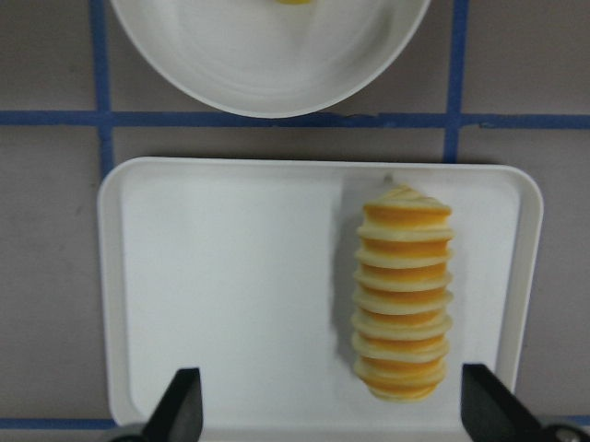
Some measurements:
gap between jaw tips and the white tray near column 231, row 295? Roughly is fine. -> Around 17 cm.
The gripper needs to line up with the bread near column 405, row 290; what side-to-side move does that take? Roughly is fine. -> 6 cm right.
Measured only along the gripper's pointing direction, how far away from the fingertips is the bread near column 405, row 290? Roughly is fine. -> Around 11 cm.
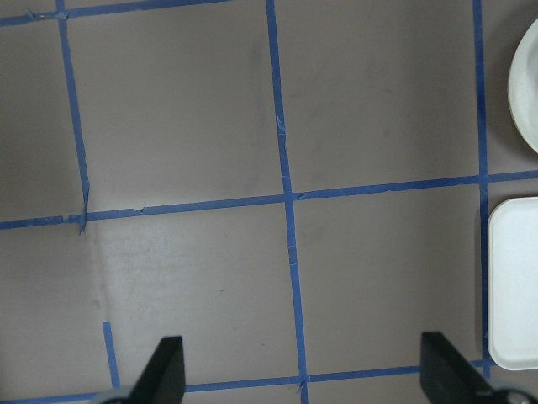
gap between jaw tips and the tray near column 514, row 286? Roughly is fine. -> Around 45 cm.
